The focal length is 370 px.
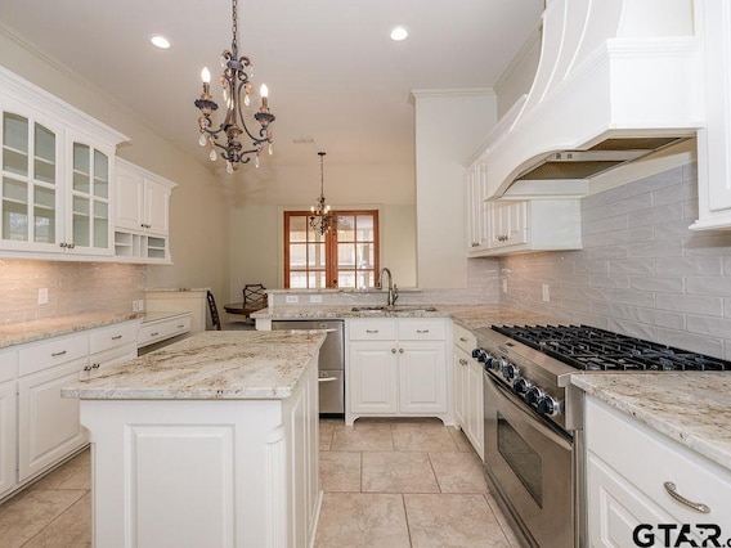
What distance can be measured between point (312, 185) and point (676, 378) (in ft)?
19.2

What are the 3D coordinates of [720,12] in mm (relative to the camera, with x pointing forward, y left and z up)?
(1039, -959, 711)

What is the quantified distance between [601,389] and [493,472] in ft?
3.88

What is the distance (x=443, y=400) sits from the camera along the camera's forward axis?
3.01 meters

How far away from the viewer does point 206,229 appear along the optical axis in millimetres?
5628

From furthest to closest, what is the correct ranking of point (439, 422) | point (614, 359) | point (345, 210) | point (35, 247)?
point (345, 210)
point (439, 422)
point (35, 247)
point (614, 359)

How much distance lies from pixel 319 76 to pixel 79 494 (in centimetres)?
336

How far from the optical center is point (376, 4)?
227 cm

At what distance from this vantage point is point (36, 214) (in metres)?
2.24

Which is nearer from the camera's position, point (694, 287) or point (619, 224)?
point (694, 287)

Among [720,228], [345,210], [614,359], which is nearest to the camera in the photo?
[720,228]

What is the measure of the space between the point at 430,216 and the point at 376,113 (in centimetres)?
129

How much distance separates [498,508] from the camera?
2.00m

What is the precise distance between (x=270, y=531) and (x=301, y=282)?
6028mm

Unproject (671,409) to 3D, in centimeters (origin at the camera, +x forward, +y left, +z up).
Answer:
(92, -74, -33)

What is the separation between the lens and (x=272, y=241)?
6.90m

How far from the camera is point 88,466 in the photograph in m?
2.36

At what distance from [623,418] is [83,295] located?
12.1ft

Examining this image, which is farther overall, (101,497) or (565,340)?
(565,340)

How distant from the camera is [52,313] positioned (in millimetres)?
2698

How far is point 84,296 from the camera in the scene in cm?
302

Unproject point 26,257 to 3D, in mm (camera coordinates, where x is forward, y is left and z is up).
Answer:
(2145, 2082, 99)

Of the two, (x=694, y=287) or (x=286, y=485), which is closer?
(x=286, y=485)
